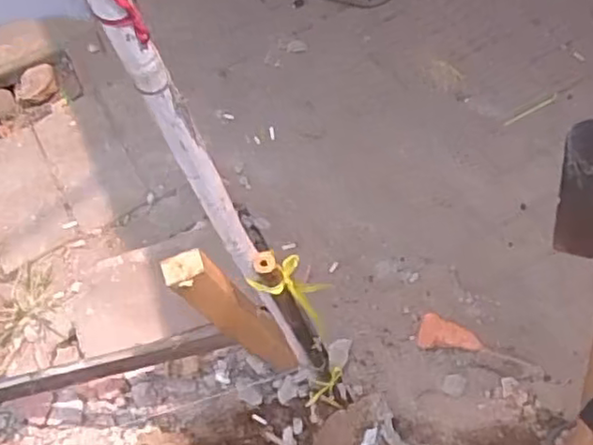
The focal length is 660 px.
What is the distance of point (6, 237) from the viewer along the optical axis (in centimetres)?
155.2

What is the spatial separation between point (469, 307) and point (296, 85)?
70.7 cm

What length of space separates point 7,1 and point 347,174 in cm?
115.4

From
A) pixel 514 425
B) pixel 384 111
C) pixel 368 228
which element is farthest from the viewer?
pixel 384 111

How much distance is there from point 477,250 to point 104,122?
0.94m

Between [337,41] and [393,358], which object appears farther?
[337,41]

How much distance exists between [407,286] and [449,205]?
0.716 feet

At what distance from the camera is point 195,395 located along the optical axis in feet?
4.50

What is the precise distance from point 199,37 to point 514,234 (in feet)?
3.12

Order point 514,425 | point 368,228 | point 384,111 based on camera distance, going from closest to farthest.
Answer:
1. point 514,425
2. point 368,228
3. point 384,111

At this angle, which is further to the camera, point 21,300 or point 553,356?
point 21,300

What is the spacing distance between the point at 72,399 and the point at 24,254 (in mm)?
382

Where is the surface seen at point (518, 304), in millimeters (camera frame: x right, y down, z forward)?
(441, 163, 1306)

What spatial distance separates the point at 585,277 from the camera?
1290 millimetres

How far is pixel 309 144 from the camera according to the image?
62.53 inches

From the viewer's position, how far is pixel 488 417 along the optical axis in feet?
4.04

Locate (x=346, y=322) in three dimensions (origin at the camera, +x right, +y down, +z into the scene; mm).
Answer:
(102, 203, 1339)

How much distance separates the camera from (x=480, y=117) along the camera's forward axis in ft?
5.12

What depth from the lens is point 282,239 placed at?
1.45 meters

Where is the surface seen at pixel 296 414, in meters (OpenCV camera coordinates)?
(-0.001, 0.380, 1.309)

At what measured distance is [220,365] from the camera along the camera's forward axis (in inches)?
53.30

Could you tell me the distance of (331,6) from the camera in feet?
5.55
